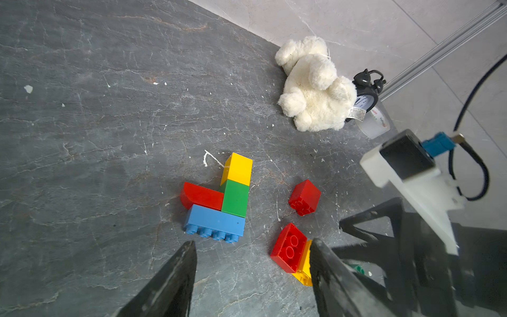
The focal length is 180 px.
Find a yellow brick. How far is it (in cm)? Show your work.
Position in the image: (238, 164)
Edge pixels: (224, 168), (251, 173)
Span in the image = √((251 − 224)² + (173 − 168)²) = 27 px
Real span ≈ 3.7 cm
Distance from the camera = focal length × real span ÷ span in the image = 180 × 3.7 ÷ 27 = 24.7 cm
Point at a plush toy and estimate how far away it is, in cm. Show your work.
Position in the image: (317, 99)
Edge pixels: (313, 36), (319, 130)
Span in the image = √((319 − 313)² + (130 − 36)²) = 94 px
Real span ≈ 20.9 cm
Distance from the camera = focal length × real span ÷ span in the image = 180 × 20.9 ÷ 94 = 40.0 cm
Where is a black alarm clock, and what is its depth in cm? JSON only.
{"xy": [368, 90], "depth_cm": 43.0}
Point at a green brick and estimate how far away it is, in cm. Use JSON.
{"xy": [235, 190], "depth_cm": 22.3}
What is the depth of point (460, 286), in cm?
13.8
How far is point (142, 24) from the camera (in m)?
0.316
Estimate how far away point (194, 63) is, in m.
0.333
